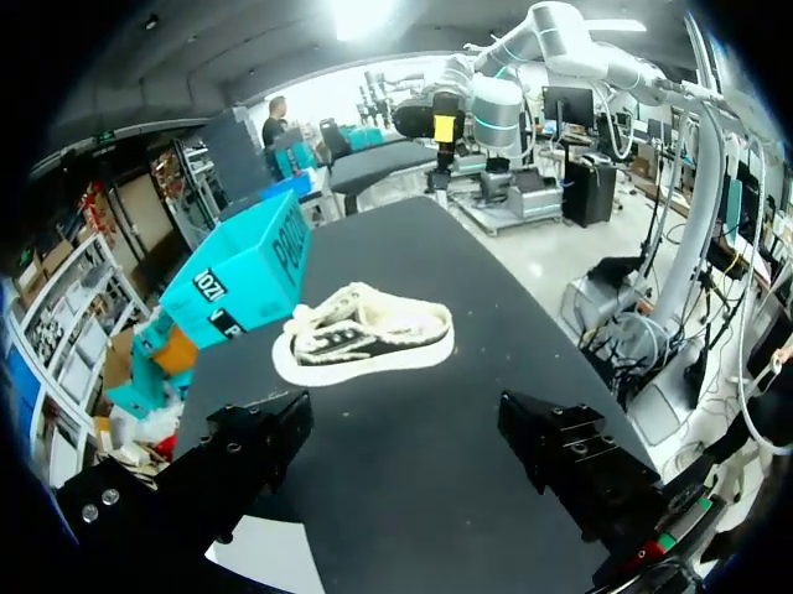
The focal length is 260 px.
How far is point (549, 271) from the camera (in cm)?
147.6
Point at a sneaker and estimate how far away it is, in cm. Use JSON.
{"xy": [364, 331], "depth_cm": 28.3}
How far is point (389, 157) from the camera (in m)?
1.52
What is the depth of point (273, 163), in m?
1.59
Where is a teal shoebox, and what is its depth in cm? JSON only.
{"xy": [240, 281], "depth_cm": 40.1}
